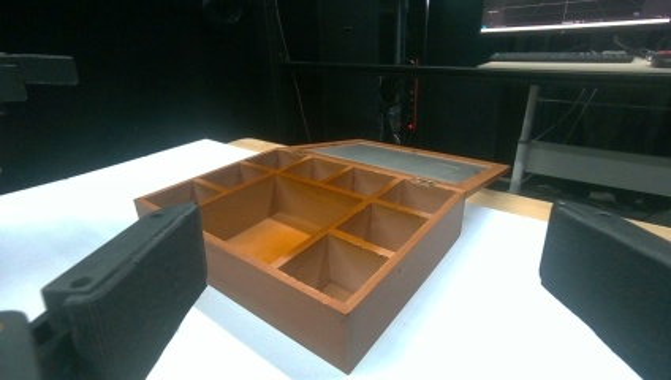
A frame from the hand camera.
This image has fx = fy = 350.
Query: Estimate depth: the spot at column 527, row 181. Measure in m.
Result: It's 2.026 m away.
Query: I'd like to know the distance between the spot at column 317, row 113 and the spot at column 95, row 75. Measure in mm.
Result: Roughly 1044 mm in a straight line.
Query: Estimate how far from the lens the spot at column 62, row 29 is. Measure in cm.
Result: The spot at column 62, row 29 sits about 95.1 cm away.
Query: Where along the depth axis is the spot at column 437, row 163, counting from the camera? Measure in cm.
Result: I'd say 47.3 cm.
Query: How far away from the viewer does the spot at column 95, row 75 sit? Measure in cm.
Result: Estimated at 104.1 cm.
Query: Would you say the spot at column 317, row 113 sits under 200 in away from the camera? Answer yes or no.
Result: Yes
